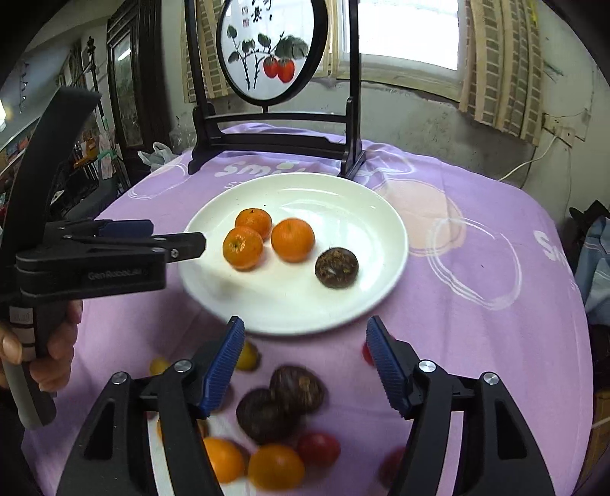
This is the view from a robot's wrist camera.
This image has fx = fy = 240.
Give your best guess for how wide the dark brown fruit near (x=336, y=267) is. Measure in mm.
42mm
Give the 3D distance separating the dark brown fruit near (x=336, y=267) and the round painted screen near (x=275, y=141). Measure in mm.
322mm
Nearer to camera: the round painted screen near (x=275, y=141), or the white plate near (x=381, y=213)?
the white plate
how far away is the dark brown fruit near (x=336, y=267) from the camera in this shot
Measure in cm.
21.8cm
